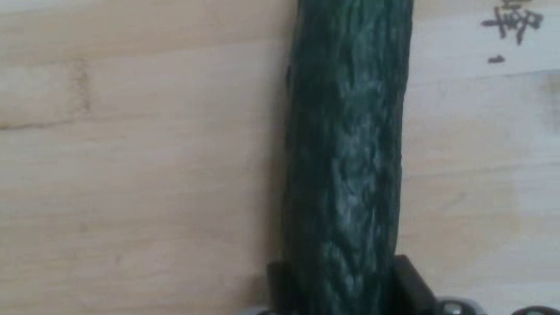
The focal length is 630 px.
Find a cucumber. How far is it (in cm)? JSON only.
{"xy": [346, 76], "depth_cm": 17.8}
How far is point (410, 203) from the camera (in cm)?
22.4
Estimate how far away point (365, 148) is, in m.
0.17
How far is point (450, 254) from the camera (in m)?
0.22
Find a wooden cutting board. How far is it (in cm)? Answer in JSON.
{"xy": [86, 99], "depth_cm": 24.3}
